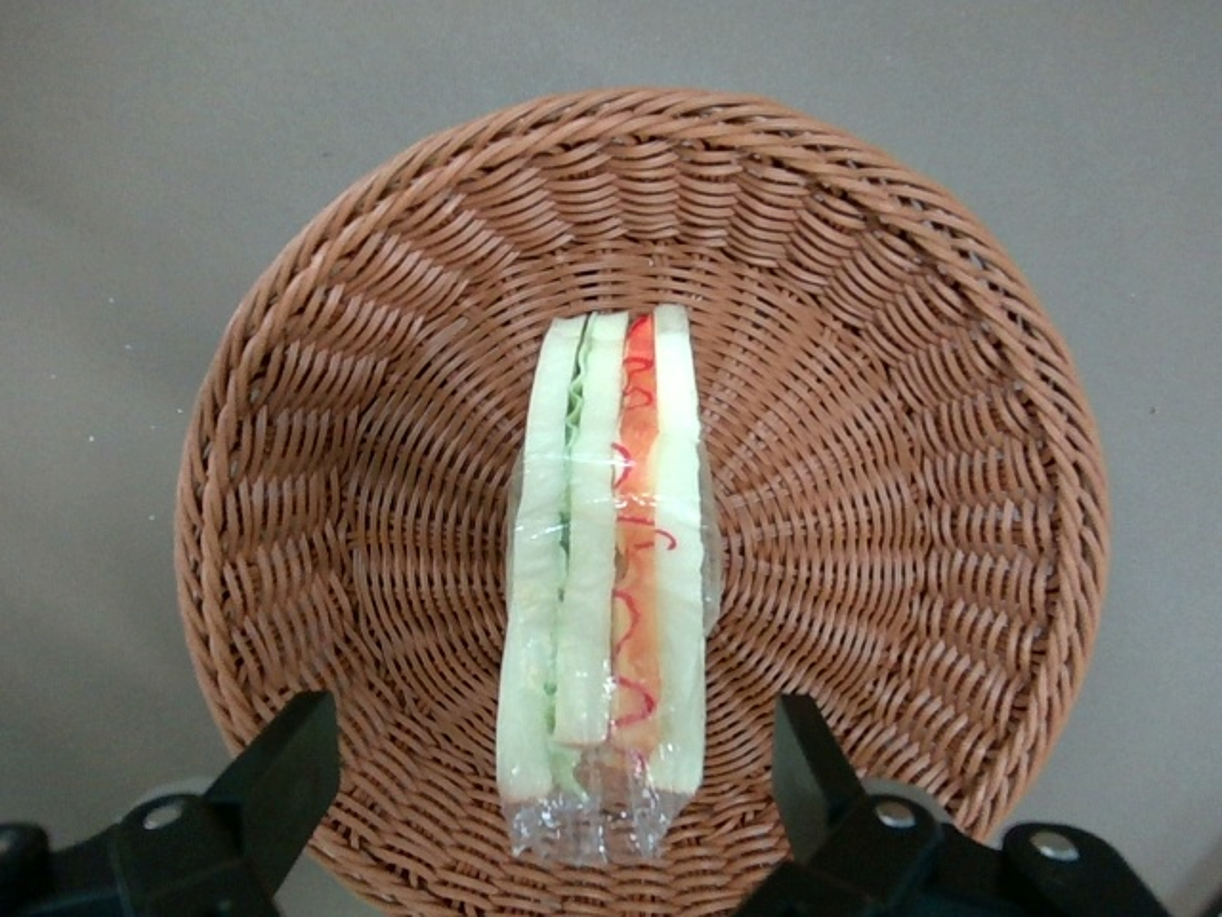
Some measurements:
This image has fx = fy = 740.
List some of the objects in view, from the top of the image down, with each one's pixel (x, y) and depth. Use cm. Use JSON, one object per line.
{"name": "brown wicker basket", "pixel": [905, 457], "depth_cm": 27.0}
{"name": "wrapped sandwich", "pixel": [613, 589], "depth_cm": 18.4}

